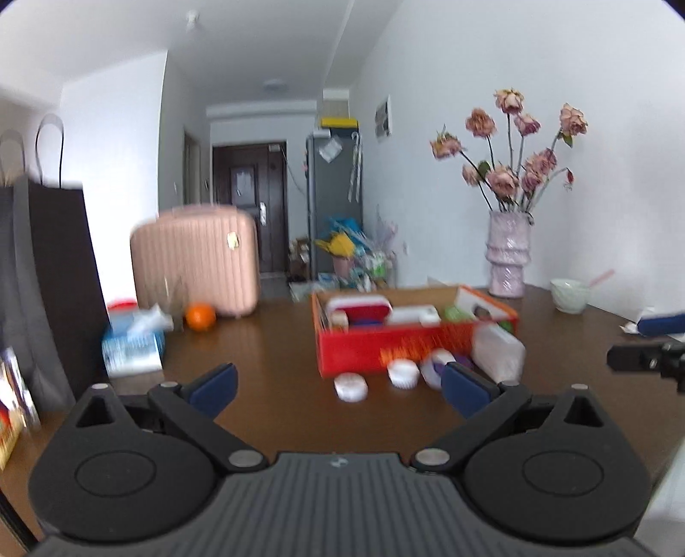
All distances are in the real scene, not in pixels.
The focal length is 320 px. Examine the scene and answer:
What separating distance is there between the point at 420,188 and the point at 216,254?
1517 mm

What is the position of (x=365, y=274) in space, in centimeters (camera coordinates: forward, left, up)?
(239.6, -18.2, 9.2)

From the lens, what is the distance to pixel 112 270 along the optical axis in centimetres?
245.6

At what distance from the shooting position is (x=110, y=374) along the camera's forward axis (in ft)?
1.324

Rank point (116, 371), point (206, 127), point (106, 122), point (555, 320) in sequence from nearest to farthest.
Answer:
point (116, 371), point (555, 320), point (106, 122), point (206, 127)

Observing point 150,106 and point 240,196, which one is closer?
point 150,106

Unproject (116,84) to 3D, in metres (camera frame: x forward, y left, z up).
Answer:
(2.046, 2.181, 1.958)

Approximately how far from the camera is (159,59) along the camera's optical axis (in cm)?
208.9

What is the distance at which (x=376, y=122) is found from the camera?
2.491 metres

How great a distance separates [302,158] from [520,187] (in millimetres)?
4427

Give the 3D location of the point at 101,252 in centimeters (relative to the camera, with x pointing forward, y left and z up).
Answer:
(239.4, 227.1, 32.3)

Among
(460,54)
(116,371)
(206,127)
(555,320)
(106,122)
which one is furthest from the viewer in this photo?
(206,127)

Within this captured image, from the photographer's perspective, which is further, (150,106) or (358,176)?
(358,176)

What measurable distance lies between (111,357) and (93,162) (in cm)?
295.6

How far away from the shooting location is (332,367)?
436mm

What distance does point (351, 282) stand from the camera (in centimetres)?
273.9

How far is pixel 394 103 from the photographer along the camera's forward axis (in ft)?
6.863

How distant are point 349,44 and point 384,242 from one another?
6.292 feet

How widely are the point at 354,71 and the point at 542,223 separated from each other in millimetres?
3039

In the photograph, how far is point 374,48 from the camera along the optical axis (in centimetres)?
230.9

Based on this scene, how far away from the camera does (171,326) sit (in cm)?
53.8

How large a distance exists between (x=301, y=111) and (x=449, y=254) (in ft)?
12.538
